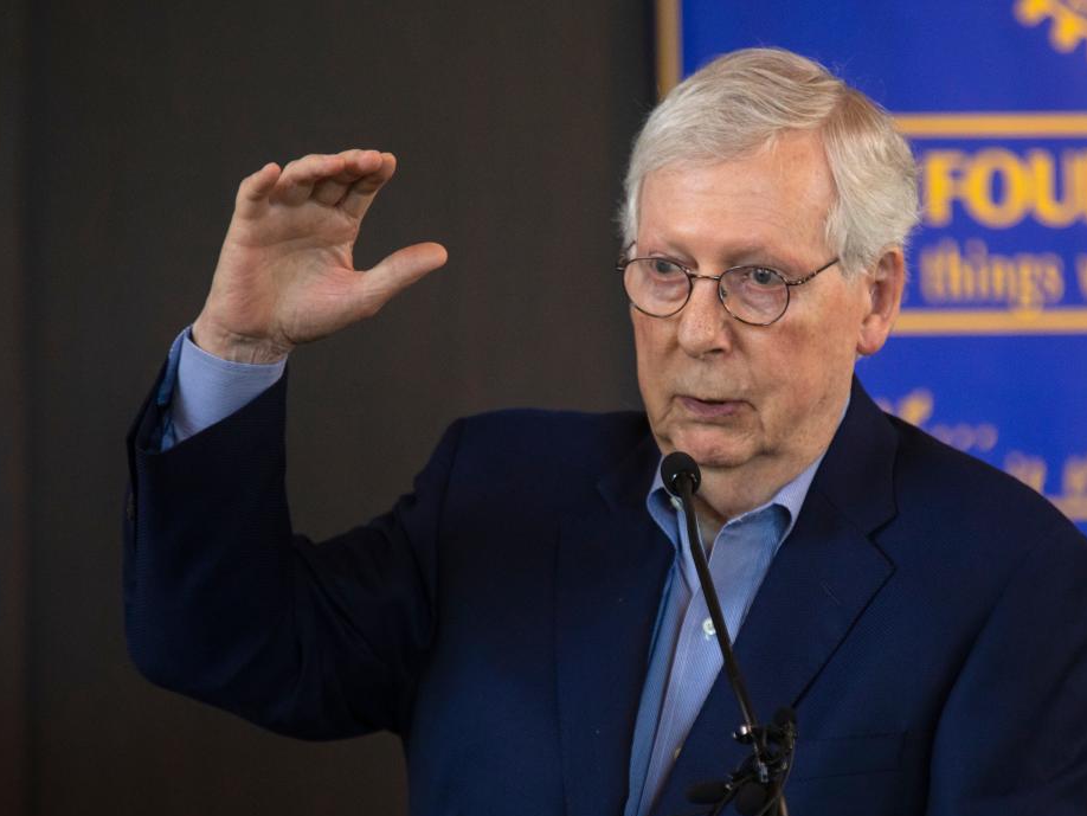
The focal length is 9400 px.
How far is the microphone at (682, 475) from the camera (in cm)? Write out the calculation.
Edge pixels: (680, 452), (680, 499)
True size across the view: about 2.9 cm
Size in pixels = 499 - 452 = 47 px
Depth = focal length * true size / size in pixels = 9400 * 2.9 / 47 = 580.0 cm
